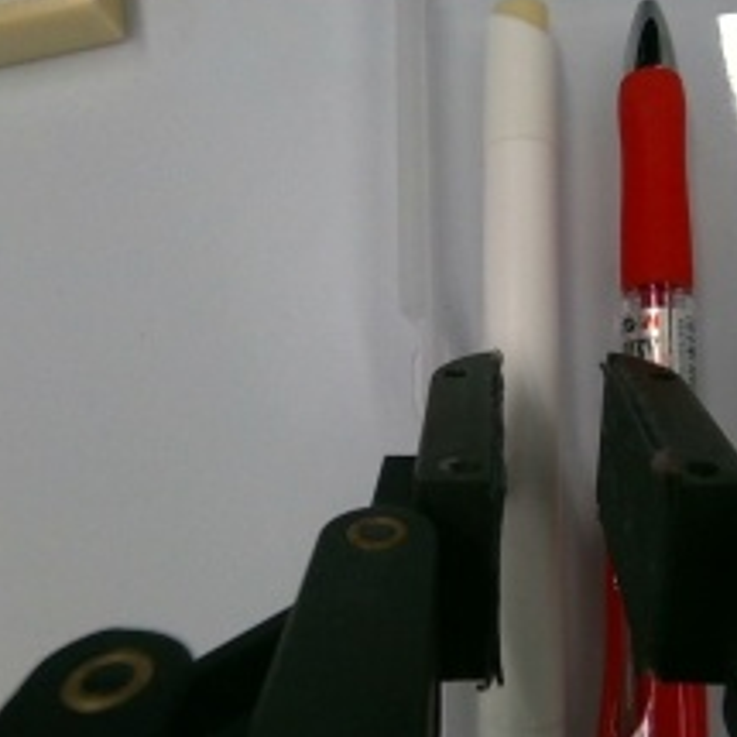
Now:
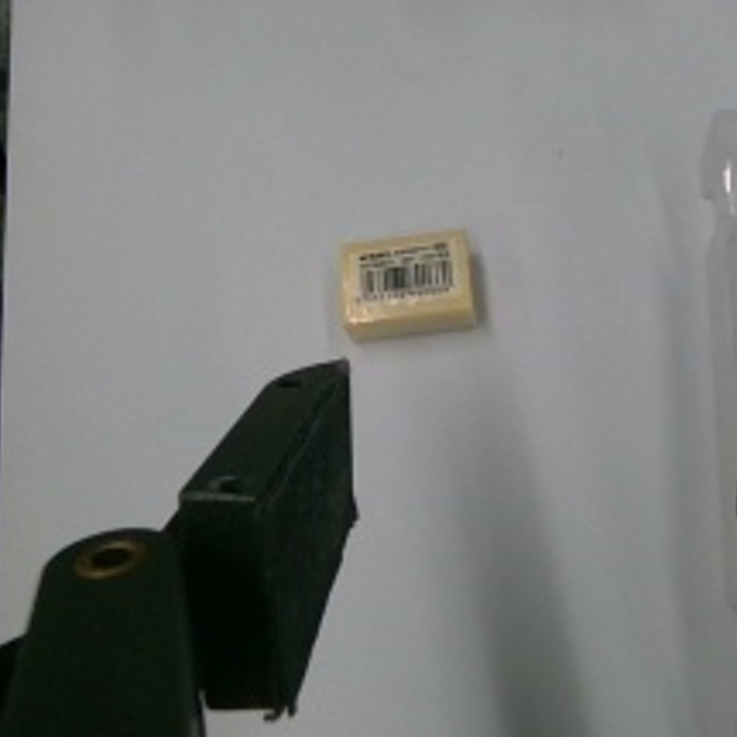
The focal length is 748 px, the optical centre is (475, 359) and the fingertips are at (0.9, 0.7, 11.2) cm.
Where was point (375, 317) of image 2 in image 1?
out of view
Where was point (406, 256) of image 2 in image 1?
out of view
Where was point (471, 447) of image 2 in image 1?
[126, 200]
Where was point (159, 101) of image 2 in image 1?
out of view
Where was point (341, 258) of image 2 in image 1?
out of view
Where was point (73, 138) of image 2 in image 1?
out of view
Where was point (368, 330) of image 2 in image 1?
out of view
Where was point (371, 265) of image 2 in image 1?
out of view
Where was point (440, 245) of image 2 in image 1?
out of view
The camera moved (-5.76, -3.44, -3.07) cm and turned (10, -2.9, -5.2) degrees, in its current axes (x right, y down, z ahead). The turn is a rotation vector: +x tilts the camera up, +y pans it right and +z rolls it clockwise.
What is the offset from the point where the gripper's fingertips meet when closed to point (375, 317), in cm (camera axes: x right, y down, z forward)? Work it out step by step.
Match in image 1: out of view, so can't triangulate
Estimated depth ≈ 18.2 cm
Right of the camera = (x - centre x) · depth / focal length = (375 - 475) · 18.2 / 748 = -2.4 cm
Down from the camera = (y - centre y) · depth / focal length = (317 - 359) · 18.2 / 748 = -1.0 cm
Offset = (right, down, depth) - fingertips = (-2.4, -1.0, 18.2) - (0.9, 0.7, 11.2) = (-3.3, -1.7, 7.0) cm
Between the fingers? no
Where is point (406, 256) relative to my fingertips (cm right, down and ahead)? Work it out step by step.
Match in image 1: out of view, so can't triangulate
Estimated depth ≈ 18.6 cm
Right of the camera = (x - centre x) · depth / focal length = (406 - 475) · 18.6 / 748 = -1.7 cm
Down from the camera = (y - centre y) · depth / focal length = (256 - 359) · 18.6 / 748 = -2.6 cm
Offset = (right, down, depth) - fingertips = (-1.7, -2.6, 18.6) - (0.9, 0.7, 11.2) = (-2.6, -3.3, 7.4) cm
Between the fingers? no
